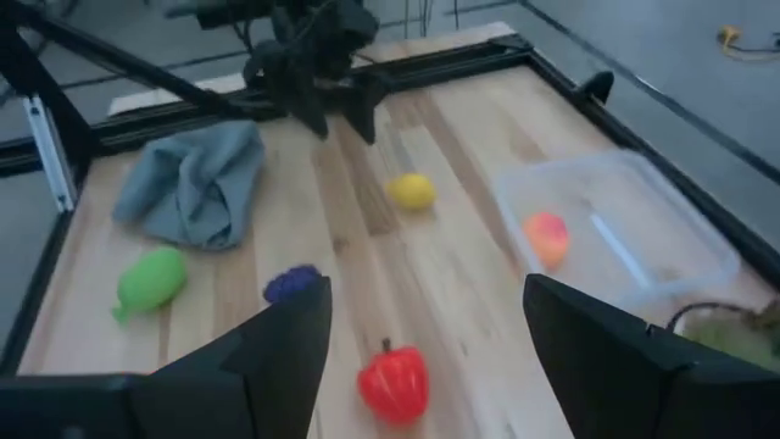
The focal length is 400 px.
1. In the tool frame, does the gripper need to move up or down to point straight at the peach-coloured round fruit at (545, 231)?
Down.
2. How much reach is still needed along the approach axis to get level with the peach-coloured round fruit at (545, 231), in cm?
Roughly 27.4cm.
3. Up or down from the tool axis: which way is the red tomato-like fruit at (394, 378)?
Down.
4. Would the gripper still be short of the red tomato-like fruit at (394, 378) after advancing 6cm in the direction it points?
Yes.
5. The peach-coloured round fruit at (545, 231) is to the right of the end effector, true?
Yes.
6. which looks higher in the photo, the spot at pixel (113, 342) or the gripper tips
The gripper tips.
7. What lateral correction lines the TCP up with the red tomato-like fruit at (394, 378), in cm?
0.8cm left.
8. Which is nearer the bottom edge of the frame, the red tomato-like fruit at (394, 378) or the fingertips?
The red tomato-like fruit at (394, 378).
